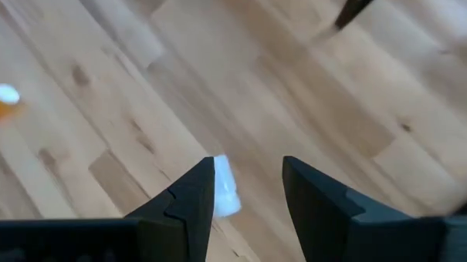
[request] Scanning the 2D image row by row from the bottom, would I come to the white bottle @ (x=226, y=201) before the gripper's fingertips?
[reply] Yes.
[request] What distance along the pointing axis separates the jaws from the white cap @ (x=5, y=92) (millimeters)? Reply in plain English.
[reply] Looks like 221 millimeters.
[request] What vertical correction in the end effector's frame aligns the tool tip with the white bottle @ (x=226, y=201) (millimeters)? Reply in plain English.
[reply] Go 113 millimeters down.
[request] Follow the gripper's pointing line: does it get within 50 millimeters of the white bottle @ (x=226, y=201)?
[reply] no
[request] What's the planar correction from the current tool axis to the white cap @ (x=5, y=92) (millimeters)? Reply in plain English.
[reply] You'd move 306 millimeters left and 20 millimeters down.
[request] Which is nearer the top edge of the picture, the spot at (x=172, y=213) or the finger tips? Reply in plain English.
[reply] The finger tips are nearer the top of the picture than the spot at (x=172, y=213).
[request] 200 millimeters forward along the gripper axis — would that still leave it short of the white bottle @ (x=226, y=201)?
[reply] no
